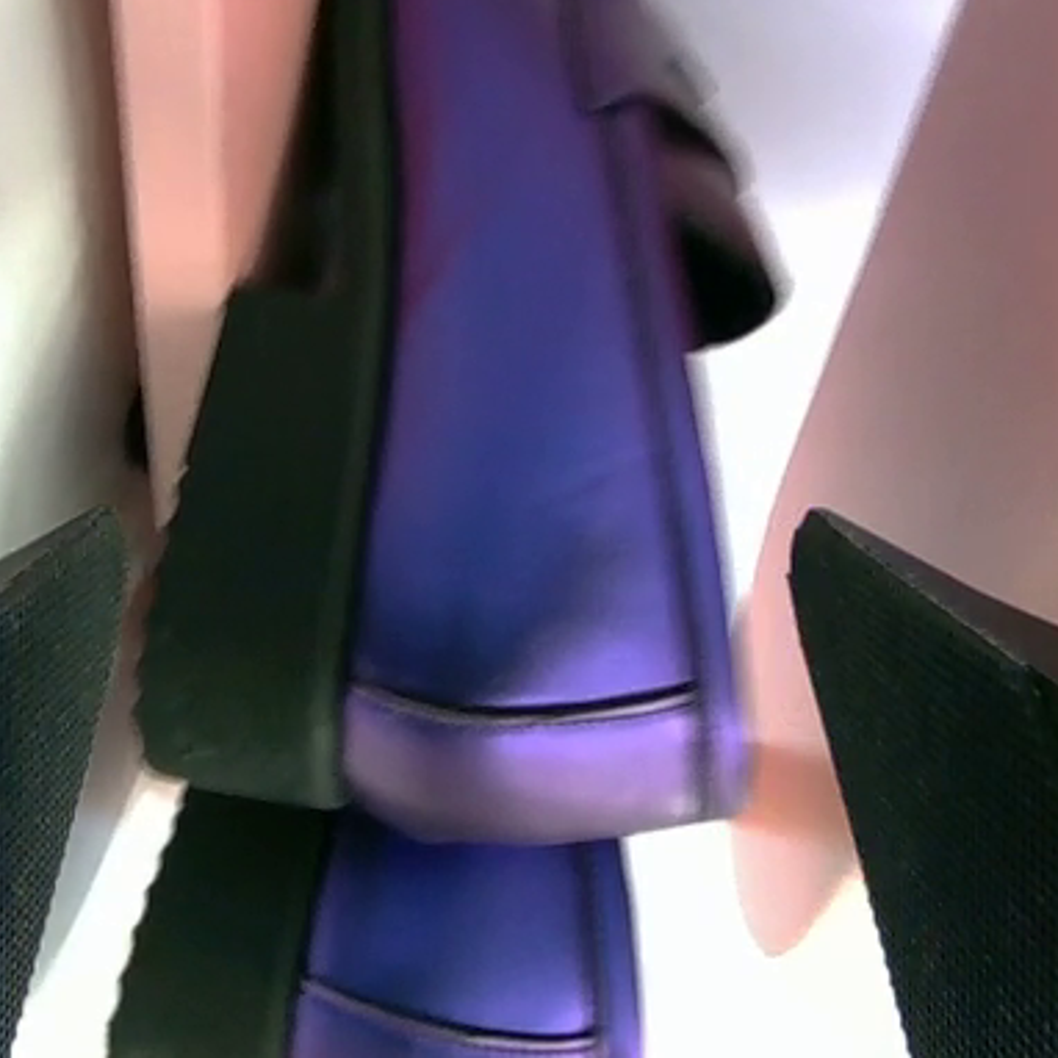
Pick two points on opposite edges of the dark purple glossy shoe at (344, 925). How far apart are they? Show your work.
Real size ≈ 9.4 cm
Edges: (142, 925), (630, 925)
Apparent size = 630 − 142 = 488 px
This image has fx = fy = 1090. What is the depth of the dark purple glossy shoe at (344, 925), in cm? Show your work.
Depth = focal length × real size ÷ apparent size = 1090 × 9.4 ÷ 488 = 21.0 cm
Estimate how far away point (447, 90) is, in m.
0.196
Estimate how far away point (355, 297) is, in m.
0.182
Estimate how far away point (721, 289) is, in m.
0.230
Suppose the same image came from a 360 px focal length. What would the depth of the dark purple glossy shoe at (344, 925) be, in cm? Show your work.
Depth = focal length × real size ÷ apparent size = 360 × 9.4 ÷ 488 = 6.9 cm
